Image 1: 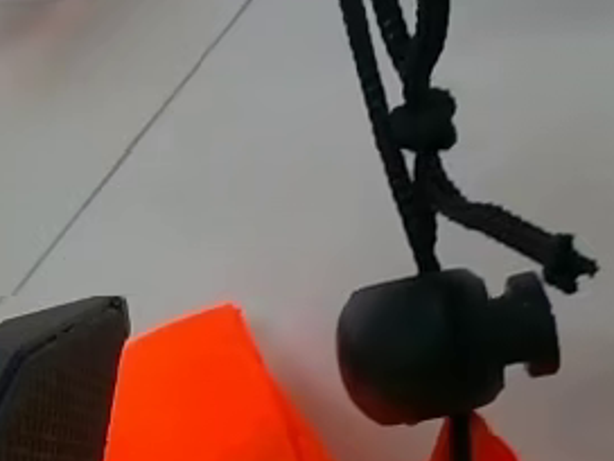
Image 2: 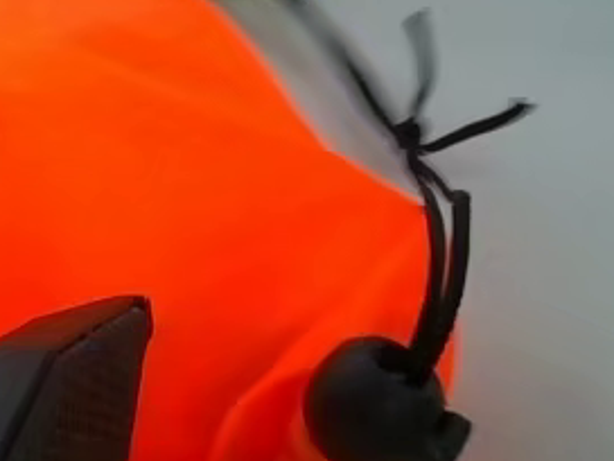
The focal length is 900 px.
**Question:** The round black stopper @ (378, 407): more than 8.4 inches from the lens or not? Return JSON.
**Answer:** {"result": false}

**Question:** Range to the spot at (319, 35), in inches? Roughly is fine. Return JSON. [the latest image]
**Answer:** {"result_in": 9}

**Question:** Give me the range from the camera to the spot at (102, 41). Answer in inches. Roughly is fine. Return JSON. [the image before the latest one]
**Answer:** {"result_in": 15}

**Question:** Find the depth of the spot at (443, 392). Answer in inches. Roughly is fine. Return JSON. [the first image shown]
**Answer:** {"result_in": 3}

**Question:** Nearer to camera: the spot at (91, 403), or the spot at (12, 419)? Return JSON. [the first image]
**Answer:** {"result": "spot at (12, 419)"}

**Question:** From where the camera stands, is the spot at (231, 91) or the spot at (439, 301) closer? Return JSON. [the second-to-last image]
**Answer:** {"result": "spot at (439, 301)"}

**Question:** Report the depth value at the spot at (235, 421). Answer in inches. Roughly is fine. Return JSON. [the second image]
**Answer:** {"result_in": 5}

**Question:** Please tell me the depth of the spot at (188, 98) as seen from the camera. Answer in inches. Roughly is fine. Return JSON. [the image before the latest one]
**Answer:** {"result_in": 12}

